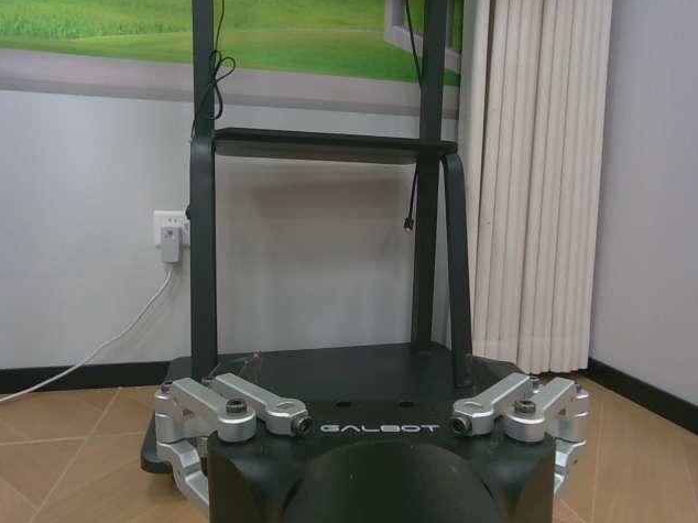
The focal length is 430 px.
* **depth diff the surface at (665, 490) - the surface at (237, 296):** -361 millimeters.
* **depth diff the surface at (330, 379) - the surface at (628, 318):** -160 millimeters.
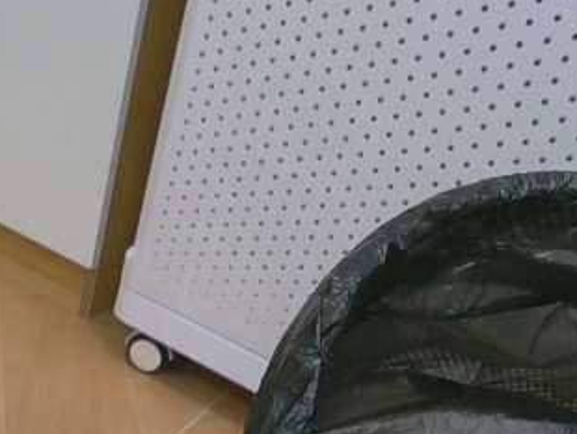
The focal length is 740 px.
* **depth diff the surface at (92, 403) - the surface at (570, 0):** 199 millimeters.
